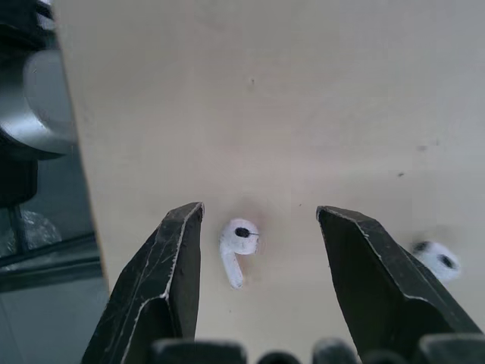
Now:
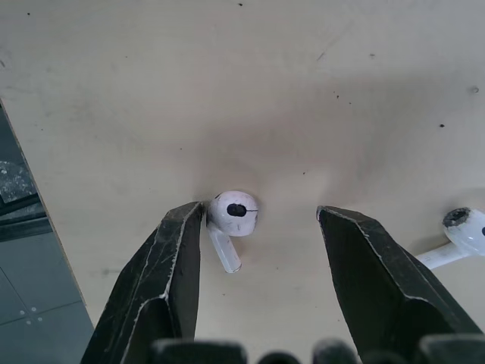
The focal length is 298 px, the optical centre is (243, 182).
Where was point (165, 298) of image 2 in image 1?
on the gripper
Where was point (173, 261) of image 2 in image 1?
on the gripper
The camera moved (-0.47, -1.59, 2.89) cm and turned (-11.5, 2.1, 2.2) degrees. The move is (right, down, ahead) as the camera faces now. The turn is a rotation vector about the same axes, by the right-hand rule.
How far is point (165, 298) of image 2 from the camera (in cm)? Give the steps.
Match in image 1: it moves with the camera, so can't triangulate
Estimated depth ≈ 6.0 cm
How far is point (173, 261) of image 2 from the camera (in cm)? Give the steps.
Match in image 1: it moves with the camera, so can't triangulate
Estimated depth ≈ 6.7 cm
